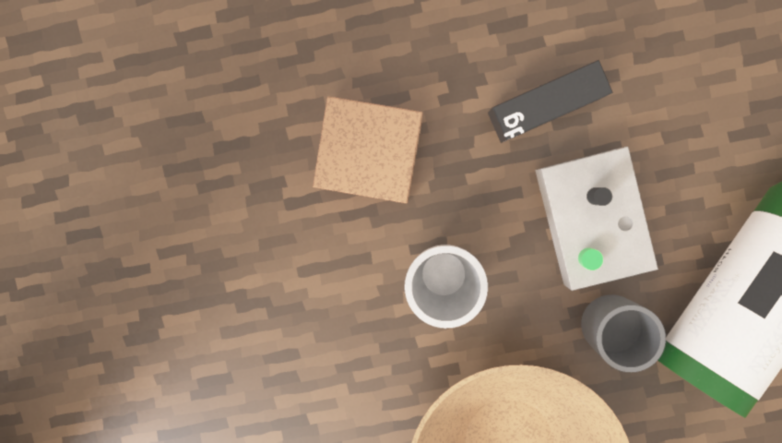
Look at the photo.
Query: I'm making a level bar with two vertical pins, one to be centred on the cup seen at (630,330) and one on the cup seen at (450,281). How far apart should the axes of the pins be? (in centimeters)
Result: 13.0
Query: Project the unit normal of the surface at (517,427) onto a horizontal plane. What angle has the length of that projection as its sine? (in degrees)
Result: 0
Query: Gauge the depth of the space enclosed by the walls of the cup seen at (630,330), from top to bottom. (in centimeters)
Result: 3.9
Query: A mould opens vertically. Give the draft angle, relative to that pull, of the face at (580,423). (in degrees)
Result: 36
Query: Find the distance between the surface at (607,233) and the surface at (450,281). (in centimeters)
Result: 11.7
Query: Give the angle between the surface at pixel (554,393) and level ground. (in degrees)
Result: 54
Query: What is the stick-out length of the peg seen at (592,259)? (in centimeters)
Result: 1.2
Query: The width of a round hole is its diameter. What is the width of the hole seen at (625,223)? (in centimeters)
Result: 1.0
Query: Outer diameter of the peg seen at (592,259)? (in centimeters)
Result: 1.4
